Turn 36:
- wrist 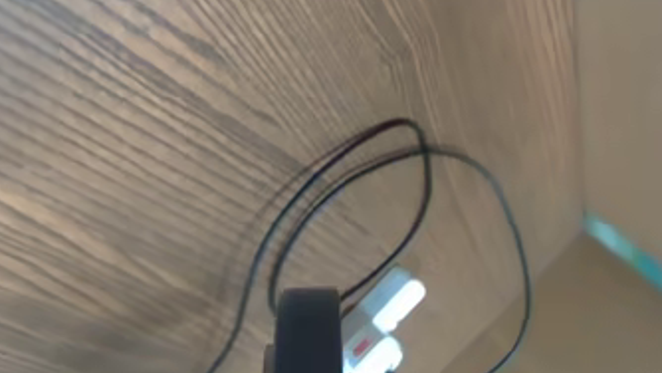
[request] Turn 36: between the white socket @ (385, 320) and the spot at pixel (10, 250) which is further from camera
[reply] the white socket @ (385, 320)
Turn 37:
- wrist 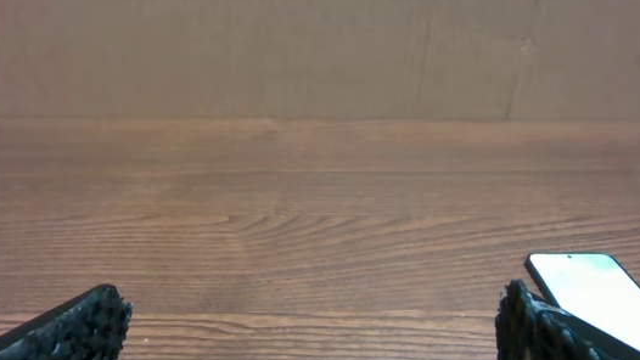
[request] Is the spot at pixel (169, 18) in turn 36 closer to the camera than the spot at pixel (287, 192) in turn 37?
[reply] yes
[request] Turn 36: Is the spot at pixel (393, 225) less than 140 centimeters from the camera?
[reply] yes
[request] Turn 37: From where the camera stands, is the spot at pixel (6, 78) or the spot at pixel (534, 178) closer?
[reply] the spot at pixel (534, 178)
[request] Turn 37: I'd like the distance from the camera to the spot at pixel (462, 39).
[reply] 57.1 centimeters
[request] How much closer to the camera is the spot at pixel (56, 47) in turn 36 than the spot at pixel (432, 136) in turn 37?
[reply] 29.3 centimeters
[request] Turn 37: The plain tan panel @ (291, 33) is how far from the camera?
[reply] 56.4 centimeters
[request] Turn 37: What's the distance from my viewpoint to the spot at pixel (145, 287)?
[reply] 32.8 centimeters
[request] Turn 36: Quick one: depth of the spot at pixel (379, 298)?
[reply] 63.0 centimeters
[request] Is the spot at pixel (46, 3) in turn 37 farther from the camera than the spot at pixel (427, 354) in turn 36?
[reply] no
